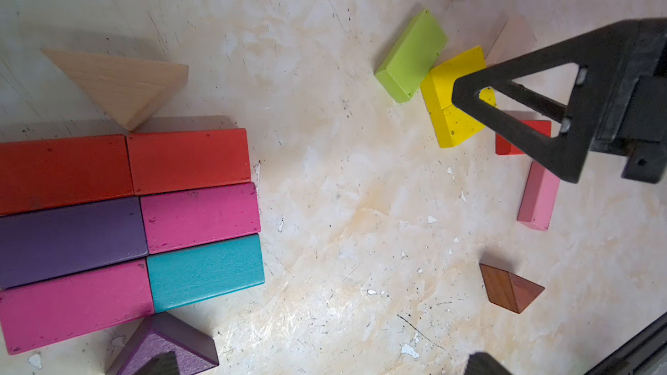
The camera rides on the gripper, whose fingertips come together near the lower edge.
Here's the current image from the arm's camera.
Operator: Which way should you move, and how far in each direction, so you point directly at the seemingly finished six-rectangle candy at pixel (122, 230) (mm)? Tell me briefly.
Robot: Shift it 97 mm left and 6 mm up.
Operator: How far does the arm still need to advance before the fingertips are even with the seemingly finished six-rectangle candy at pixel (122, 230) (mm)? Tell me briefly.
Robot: 67 mm ahead.
